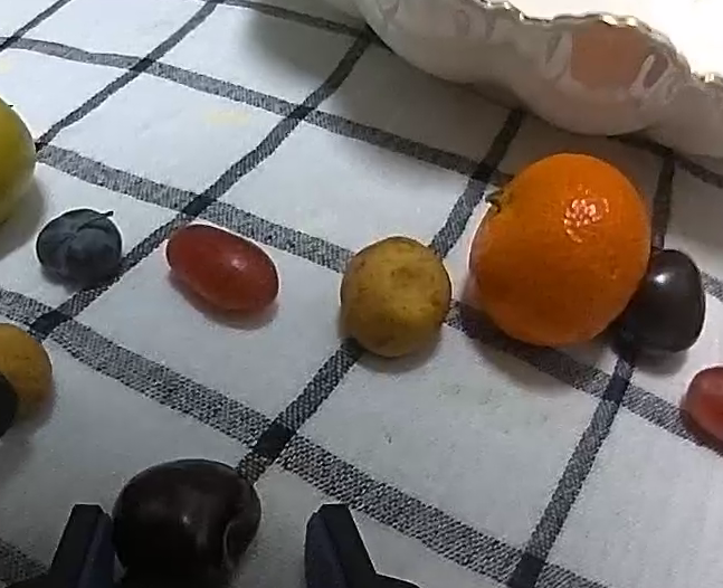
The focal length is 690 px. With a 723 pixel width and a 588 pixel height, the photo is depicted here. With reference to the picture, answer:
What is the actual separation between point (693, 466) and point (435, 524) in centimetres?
6.8

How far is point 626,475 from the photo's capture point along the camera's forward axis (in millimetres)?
148

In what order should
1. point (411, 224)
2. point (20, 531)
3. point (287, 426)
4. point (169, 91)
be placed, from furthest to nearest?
1. point (169, 91)
2. point (411, 224)
3. point (287, 426)
4. point (20, 531)

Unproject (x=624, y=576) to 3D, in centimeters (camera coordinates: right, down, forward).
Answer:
(5.9, 5.8, 13.2)

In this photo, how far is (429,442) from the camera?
0.15m

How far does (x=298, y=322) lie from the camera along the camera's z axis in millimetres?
163

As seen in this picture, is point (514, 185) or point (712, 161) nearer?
point (514, 185)

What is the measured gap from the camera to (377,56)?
23.6 cm

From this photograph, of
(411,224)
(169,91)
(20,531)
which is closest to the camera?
(20,531)

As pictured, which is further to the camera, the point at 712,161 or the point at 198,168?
the point at 712,161

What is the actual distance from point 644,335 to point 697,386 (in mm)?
19

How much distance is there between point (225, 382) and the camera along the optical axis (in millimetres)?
151

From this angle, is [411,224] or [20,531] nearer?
[20,531]

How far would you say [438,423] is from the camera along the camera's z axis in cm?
15.1

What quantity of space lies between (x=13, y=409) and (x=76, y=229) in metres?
0.05

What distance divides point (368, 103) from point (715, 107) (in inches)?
4.34

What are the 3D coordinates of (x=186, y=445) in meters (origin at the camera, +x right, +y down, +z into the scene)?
(-0.037, 0.032, 0.140)

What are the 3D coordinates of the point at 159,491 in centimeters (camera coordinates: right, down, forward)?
(-3.5, 3.5, 11.3)

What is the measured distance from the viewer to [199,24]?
240 millimetres

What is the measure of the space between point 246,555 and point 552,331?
81mm

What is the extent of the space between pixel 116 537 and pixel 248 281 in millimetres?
66

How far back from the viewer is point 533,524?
5.44 inches

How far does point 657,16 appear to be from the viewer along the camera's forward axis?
0.926 ft
